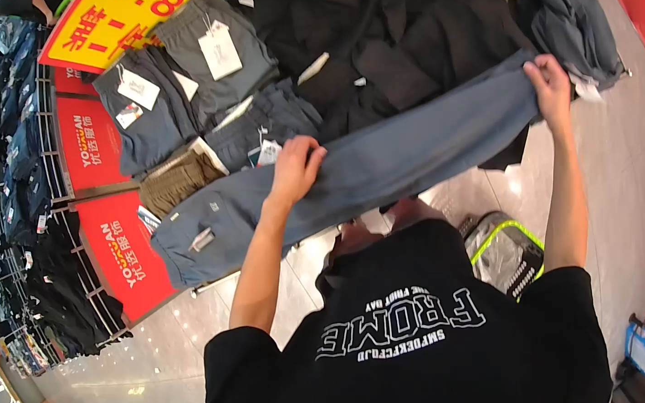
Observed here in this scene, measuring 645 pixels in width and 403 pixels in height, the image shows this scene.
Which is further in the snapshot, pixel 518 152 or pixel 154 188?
pixel 154 188

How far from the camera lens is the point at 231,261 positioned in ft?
2.07

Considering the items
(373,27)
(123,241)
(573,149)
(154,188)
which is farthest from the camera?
(123,241)

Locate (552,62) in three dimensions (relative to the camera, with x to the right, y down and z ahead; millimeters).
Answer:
(363, -225, 291)

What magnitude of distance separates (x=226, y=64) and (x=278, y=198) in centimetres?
39.2

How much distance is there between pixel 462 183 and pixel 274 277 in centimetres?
111.8

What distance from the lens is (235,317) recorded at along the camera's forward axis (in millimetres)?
386

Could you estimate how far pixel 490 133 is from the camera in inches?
16.02

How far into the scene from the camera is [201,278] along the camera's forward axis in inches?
25.62

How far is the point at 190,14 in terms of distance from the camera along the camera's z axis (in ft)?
1.75

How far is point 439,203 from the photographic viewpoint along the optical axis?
1.32 m

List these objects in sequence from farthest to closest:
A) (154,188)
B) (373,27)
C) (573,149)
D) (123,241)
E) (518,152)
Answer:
(123,241) > (154,188) > (373,27) > (518,152) > (573,149)

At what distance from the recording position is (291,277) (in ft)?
5.09

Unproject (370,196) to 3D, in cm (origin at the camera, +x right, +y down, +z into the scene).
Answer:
(9.2, -1.0, 53.4)

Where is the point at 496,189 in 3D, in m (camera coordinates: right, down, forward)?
(0.879, -0.064, 1.224)

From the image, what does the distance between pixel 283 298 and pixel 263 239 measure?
1.21m

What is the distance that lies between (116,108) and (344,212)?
2.270ft

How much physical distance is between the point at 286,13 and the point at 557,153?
550 millimetres

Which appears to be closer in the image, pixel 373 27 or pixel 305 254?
pixel 373 27

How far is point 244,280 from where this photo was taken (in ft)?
1.38

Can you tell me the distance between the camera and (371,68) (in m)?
0.50

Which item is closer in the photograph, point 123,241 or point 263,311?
point 263,311

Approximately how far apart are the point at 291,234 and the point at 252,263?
0.569 ft
